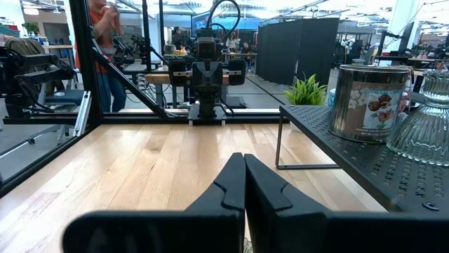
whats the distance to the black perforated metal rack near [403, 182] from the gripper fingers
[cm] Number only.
17.8
